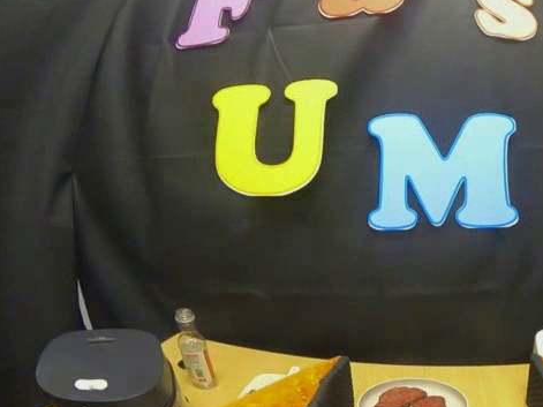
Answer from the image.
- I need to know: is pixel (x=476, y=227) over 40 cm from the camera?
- Yep.
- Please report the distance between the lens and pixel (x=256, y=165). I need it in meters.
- 0.908 m.
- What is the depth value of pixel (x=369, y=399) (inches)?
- 23.2 in.
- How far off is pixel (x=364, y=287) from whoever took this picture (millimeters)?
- 843 mm.
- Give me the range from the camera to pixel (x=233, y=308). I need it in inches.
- 37.4 in.
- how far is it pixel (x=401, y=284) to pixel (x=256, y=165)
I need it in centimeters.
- 47.2 cm.
